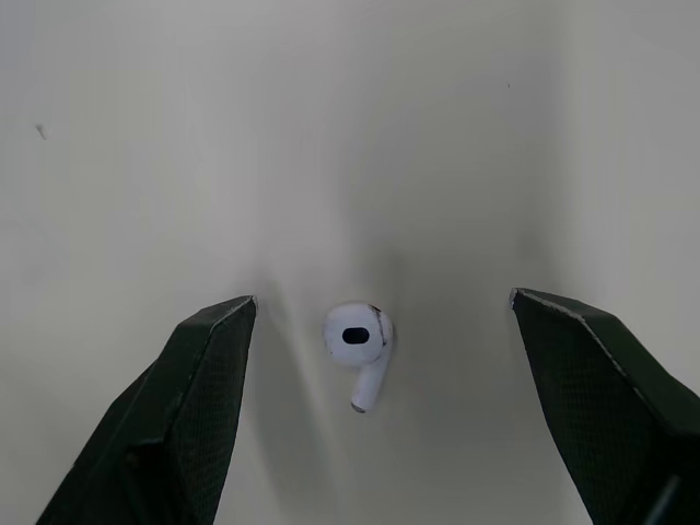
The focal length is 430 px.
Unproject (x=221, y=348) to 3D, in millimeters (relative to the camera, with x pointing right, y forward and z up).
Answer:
(-24, 79, -16)

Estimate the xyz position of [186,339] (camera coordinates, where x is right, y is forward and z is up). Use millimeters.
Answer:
(-28, 71, -13)

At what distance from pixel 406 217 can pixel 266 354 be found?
0.048 meters

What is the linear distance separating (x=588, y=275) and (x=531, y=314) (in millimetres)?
25

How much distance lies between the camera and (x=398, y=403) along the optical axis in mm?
111

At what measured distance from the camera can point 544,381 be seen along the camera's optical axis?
0.285 ft

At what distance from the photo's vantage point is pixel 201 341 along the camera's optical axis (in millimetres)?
72

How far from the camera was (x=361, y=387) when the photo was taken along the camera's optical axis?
109 mm

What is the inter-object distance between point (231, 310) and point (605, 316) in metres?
0.071

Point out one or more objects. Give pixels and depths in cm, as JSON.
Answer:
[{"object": "earbud", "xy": [359, 338], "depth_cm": 10.5}]

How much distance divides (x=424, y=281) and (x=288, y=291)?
1.30 inches

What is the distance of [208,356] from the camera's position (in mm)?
71

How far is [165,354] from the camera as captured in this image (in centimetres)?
6.8

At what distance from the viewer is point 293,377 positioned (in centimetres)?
10.9

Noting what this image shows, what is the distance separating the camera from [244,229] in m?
0.100
